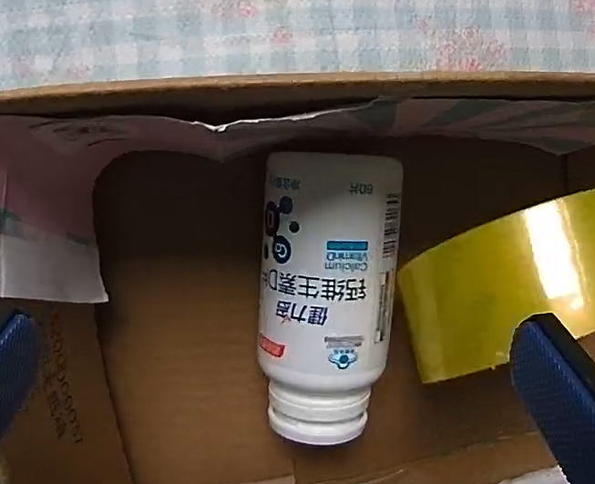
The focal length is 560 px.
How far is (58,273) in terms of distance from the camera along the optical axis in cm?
16.8

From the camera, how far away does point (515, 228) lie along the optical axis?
0.171 meters

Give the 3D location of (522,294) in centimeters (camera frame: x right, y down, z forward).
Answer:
(7.2, 1.9, 17.1)

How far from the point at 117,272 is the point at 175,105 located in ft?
0.352

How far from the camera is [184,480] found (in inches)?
9.34

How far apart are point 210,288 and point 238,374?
0.039m

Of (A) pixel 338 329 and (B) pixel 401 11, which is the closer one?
(A) pixel 338 329

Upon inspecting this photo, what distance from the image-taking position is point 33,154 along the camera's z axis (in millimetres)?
147

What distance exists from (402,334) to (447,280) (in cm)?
5.8

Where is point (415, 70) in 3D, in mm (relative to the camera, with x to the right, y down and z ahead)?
(51, -71, 226)

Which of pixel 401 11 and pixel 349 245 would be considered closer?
pixel 349 245

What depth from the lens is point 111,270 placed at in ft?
0.705

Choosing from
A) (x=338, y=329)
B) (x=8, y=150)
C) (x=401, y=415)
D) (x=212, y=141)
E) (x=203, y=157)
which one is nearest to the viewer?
(x=8, y=150)

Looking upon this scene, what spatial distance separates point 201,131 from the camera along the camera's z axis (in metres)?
0.149

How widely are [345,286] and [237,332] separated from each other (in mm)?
62

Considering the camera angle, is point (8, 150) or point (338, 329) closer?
point (8, 150)

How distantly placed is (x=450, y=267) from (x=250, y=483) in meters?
0.137

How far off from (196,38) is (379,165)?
0.300ft

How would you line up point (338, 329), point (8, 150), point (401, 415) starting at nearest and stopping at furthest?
point (8, 150) → point (338, 329) → point (401, 415)

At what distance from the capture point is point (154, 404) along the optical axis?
0.228 m

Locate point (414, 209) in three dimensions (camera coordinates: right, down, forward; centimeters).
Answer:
(4.8, -1.3, 22.9)

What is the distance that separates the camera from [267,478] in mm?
243

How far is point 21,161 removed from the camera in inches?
5.59
